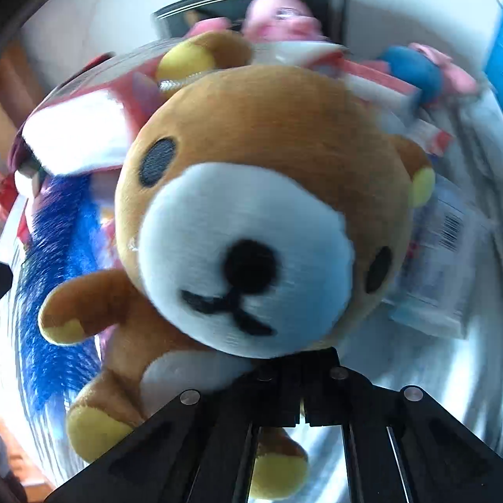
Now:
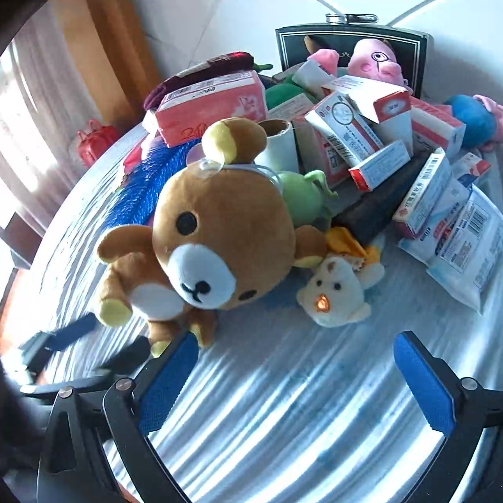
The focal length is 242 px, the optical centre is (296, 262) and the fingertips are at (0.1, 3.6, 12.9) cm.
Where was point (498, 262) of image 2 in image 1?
[478, 272]
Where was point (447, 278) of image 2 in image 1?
[419, 314]
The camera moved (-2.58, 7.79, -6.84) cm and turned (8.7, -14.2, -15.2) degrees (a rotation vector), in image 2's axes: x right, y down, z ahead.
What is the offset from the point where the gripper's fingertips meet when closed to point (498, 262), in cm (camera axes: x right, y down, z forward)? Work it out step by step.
In image 1: (478, 272)
Lens distortion: too large to triangulate
Estimated depth ≈ 18.8 cm
Right of the camera ≈ 21.2 cm
Down from the camera ≈ 0.0 cm
From the fingertips = (right, down, depth) − fingertips = (21.2, 0.0, 18.8) − (0.1, 3.6, 12.9) = (21.1, -3.6, 5.9) cm
Between the fingers? no
